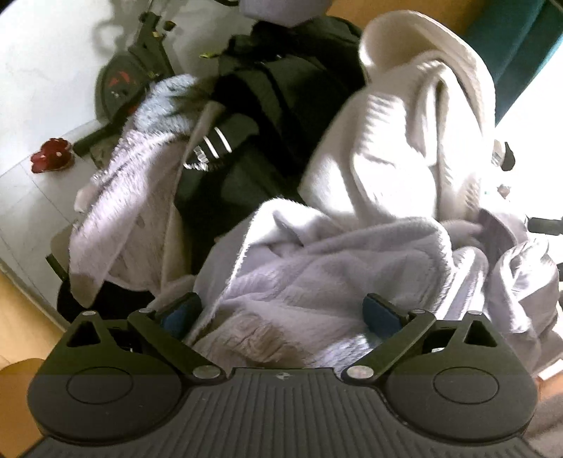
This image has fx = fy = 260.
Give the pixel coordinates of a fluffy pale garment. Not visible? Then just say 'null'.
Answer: <123, 211>
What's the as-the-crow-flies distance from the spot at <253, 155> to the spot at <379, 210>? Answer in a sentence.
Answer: I'd say 11.0 centimeters.
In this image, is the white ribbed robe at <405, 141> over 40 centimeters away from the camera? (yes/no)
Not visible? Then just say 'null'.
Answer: no
